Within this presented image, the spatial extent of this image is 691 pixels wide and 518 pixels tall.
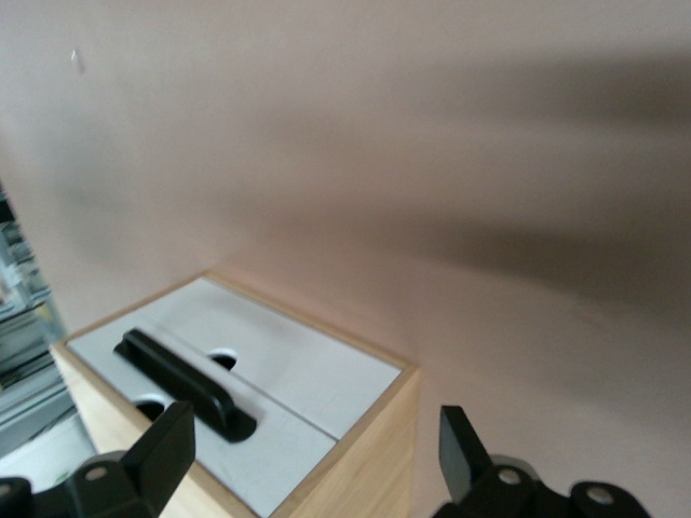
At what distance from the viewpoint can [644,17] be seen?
0.683ft

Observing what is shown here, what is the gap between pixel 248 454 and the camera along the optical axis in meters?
0.319

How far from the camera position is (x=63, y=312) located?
119.7cm

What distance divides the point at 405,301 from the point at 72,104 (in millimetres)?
596

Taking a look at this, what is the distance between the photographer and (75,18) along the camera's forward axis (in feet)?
1.738

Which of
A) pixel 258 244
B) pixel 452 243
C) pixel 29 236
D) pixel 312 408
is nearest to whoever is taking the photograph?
pixel 452 243

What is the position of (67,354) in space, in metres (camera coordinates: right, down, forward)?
(-0.294, 0.098, 0.433)

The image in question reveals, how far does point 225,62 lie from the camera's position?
0.399 m

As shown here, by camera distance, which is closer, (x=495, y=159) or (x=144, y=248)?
(x=495, y=159)

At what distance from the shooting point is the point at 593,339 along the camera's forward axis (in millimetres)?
291

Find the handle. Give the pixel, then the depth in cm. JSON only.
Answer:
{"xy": [178, 378], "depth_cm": 36.8}

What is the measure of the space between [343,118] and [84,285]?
0.882 m

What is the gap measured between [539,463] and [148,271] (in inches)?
24.95

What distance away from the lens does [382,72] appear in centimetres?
30.6

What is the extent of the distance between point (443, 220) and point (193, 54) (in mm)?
308

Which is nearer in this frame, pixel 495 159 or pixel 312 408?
pixel 495 159

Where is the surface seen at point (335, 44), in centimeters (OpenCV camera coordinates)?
(-1.0, -16.6, 32.0)

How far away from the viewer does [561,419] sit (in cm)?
33.3
